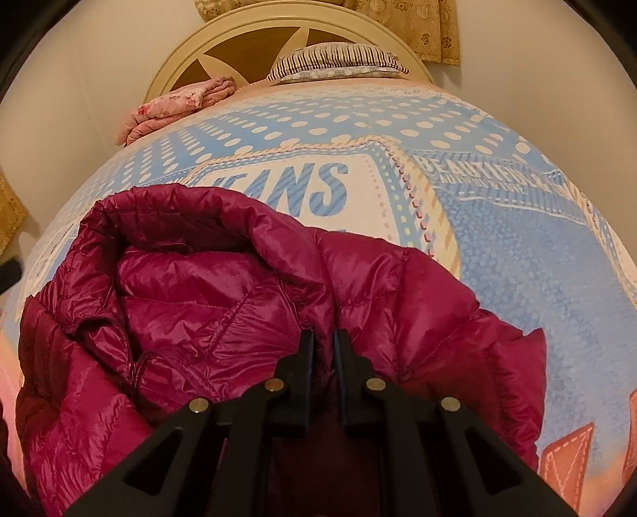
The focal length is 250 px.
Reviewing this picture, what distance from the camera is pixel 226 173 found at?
28.3cm

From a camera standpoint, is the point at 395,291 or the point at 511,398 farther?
the point at 395,291

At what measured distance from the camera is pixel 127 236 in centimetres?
16.0

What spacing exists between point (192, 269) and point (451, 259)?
0.179 m

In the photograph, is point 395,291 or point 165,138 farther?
point 165,138

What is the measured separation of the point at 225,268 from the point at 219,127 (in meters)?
0.493

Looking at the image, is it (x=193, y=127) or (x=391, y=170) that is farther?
(x=193, y=127)

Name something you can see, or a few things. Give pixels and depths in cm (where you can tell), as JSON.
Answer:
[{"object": "magenta jacket", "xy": [223, 310], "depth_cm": 13.8}, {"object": "blue blanket", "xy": [538, 259]}]

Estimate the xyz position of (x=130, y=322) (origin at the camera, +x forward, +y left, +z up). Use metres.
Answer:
(0.137, 0.139, -0.036)

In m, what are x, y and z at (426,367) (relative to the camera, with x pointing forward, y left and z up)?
(0.094, -0.046, -0.041)

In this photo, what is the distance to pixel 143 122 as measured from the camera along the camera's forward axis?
0.714 metres

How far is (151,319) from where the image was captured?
0.451 ft

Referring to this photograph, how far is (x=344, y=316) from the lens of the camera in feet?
0.390

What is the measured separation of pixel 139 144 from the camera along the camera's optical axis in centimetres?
61.7

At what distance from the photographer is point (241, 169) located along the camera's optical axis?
283 millimetres

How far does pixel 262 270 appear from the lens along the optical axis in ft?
0.466

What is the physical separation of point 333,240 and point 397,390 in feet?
0.295

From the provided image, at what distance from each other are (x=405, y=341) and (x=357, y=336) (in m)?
0.023
